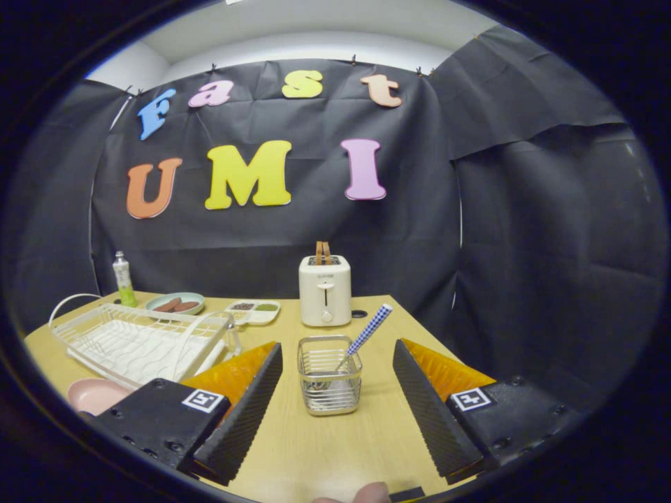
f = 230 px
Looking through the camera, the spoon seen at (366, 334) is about 0.244m away.
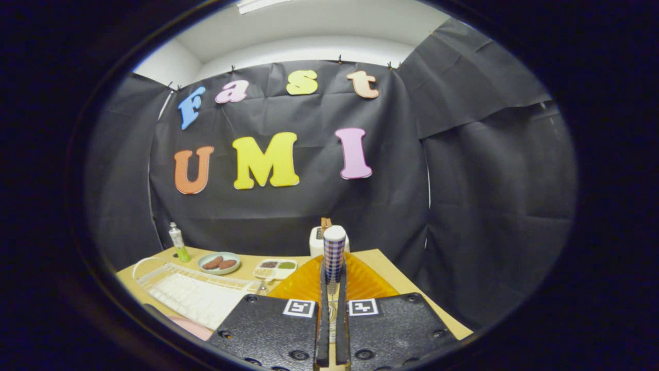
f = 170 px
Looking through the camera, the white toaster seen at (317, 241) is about 0.483m away.
